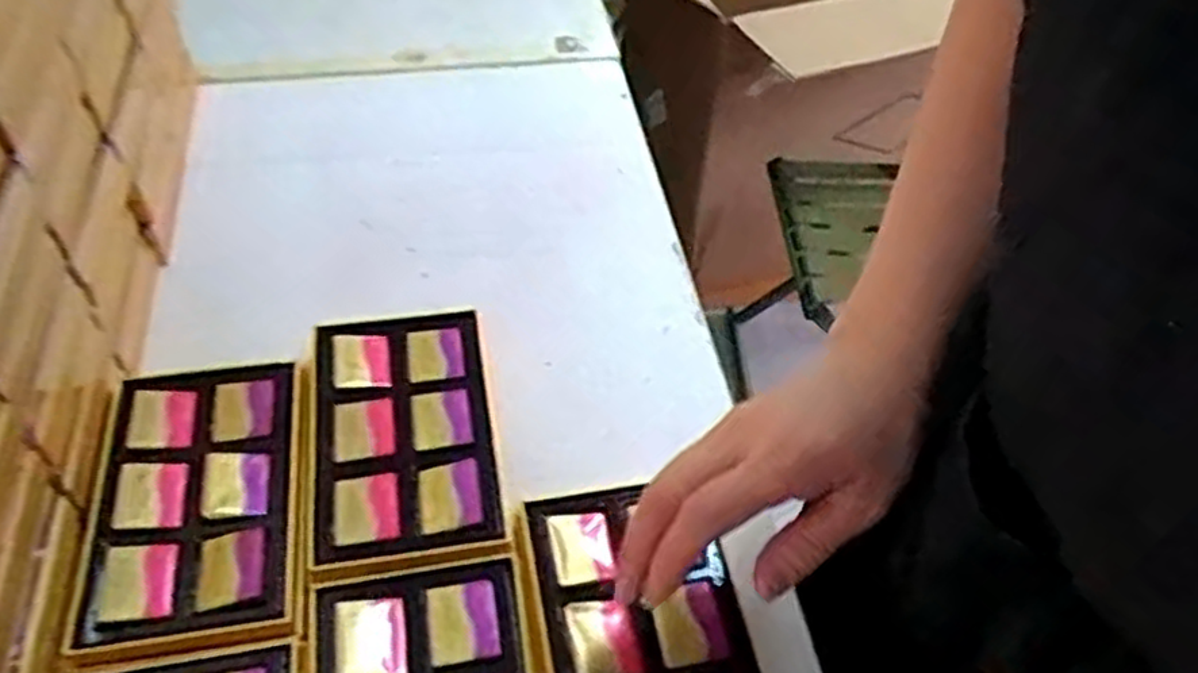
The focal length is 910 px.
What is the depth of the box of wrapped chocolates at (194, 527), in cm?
47.6
